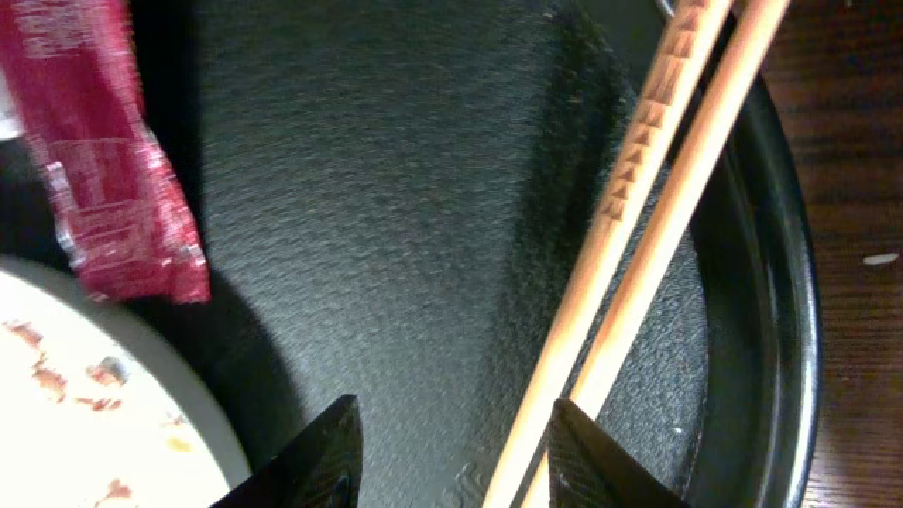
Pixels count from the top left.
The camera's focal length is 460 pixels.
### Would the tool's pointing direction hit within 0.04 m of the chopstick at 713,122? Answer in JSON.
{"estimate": false}

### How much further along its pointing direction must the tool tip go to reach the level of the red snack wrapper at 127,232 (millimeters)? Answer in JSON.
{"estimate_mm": 47}

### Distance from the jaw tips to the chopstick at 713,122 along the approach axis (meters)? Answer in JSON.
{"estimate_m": 0.012}

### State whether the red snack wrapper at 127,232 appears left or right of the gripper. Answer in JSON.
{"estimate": "left"}

